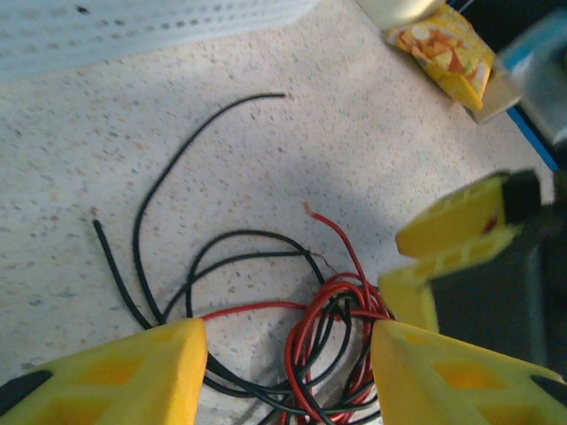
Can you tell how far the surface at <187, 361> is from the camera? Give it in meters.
0.079 m
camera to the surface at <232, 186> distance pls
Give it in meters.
0.224 m
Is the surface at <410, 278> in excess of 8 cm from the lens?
yes
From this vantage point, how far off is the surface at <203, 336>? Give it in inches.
3.6 in
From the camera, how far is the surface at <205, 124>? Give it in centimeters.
23.1 cm
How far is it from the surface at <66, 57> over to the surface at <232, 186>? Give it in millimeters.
114 mm
